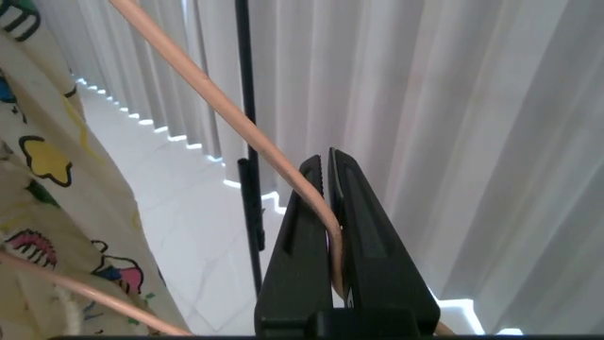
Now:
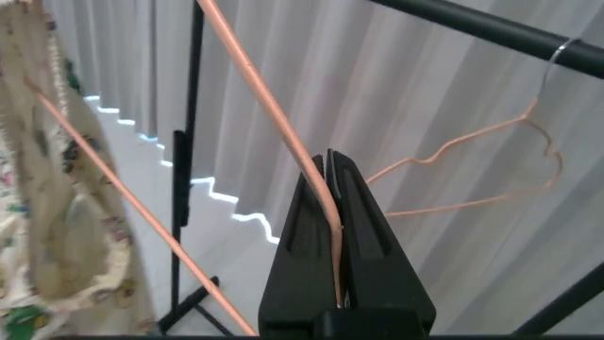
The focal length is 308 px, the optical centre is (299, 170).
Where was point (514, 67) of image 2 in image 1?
out of view
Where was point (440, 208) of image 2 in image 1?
[546, 197]
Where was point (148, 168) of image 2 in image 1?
[219, 188]
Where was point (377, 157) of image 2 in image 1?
[457, 147]
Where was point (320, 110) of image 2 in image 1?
[382, 105]
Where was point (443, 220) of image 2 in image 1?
[552, 211]
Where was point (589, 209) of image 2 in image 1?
out of view
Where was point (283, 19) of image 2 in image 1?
[328, 17]
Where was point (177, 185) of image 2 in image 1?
[249, 211]
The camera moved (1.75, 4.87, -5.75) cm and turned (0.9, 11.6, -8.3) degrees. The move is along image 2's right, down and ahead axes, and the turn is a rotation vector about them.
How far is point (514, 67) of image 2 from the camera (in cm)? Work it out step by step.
Match in image 1: out of view, so can't triangulate
Estimated depth ≈ 74.5 cm
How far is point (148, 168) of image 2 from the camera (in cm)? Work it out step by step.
Match in image 1: (219, 188)
Lens distortion: small
Corrected for the turn = (219, 188) rotated by (-0.9, -11.6, 8.3) degrees = (145, 177)
Parallax in y = 177 - 168 = 9 px, too small to triangulate
Estimated depth ≈ 167.0 cm
